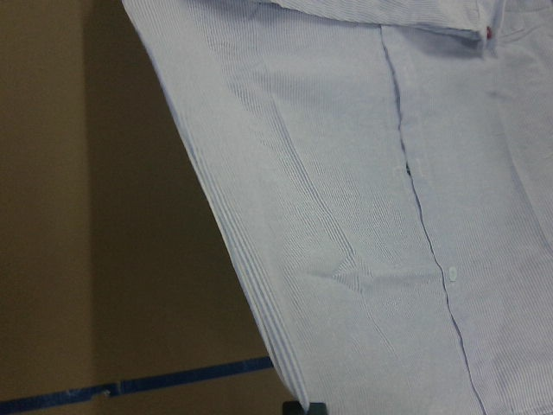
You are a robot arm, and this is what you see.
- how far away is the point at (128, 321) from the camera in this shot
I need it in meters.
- 0.327 meters
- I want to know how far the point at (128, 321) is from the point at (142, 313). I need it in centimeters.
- 1.2 centimeters
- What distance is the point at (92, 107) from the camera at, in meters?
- 0.342 meters
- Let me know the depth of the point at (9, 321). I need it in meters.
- 0.303 meters
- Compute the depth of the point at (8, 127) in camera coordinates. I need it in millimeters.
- 321 millimeters
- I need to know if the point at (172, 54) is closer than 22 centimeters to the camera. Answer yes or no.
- no
